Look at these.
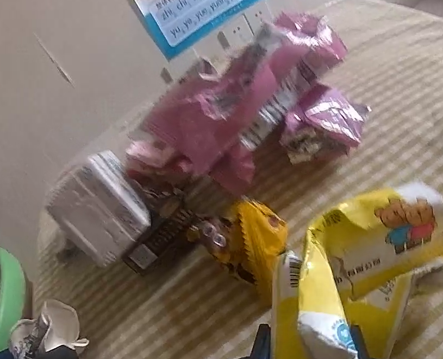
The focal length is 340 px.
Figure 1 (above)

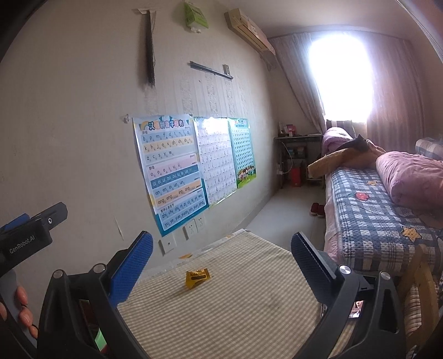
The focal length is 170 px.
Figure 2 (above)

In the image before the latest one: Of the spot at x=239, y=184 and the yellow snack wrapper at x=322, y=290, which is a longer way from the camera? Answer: the spot at x=239, y=184
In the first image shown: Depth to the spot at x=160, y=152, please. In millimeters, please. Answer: approx. 237 mm
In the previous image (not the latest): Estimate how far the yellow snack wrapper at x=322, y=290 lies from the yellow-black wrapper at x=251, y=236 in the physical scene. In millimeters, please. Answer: approx. 63 mm
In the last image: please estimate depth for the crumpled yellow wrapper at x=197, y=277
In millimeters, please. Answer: approx. 395 mm
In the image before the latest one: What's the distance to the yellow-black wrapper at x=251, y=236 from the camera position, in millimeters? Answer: approx. 156 mm
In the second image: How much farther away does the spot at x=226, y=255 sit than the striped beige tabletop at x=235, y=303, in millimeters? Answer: approx. 188 mm
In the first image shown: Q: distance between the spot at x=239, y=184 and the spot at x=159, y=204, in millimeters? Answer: approx. 52 mm
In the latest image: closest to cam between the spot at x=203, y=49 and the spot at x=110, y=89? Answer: the spot at x=110, y=89
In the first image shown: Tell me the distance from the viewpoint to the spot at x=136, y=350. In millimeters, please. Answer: approx. 188 mm
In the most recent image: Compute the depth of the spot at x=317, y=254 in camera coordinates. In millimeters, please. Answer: approx. 77 mm
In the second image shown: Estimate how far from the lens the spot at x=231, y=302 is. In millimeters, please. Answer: approx. 332 mm
